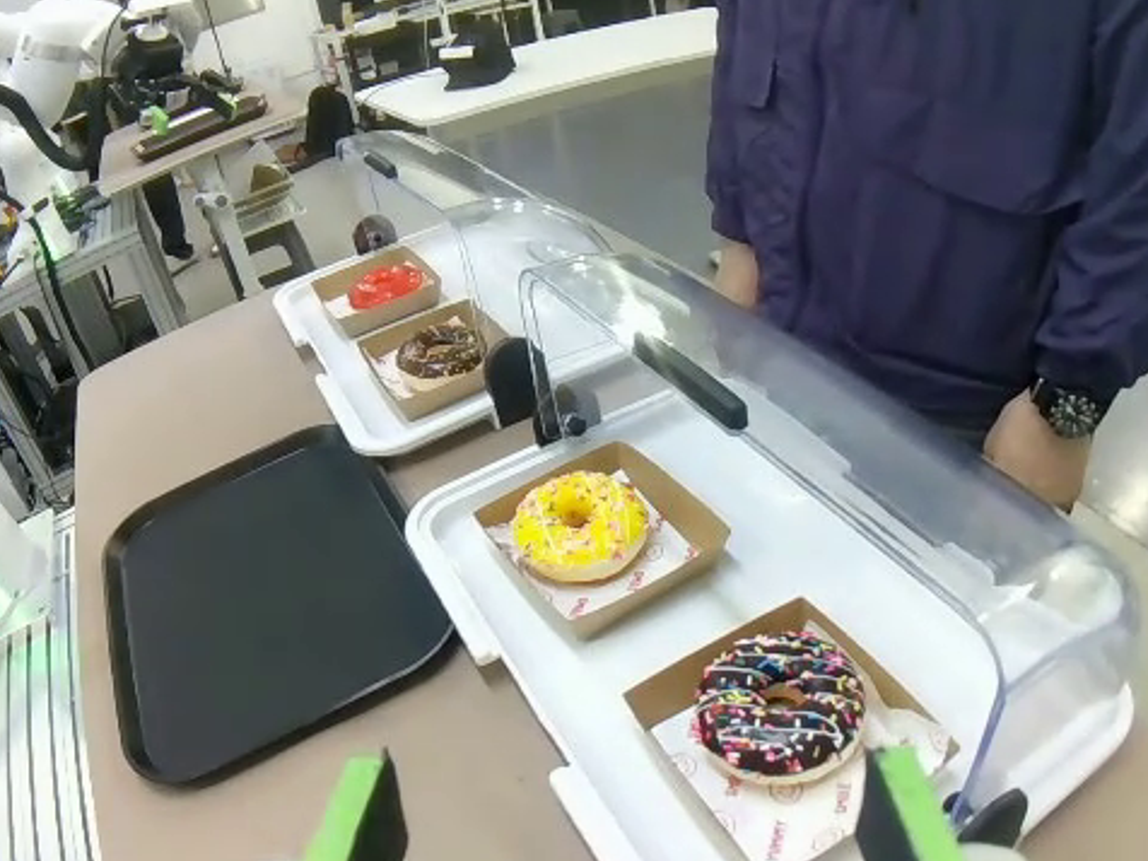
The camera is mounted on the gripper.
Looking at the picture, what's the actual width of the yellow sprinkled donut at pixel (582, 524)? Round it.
About 0.09 m.
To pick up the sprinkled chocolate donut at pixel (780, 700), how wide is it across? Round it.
About 0.09 m.
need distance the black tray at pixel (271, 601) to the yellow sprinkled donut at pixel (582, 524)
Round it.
About 0.25 m.
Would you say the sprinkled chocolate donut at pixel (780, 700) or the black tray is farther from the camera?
The black tray.
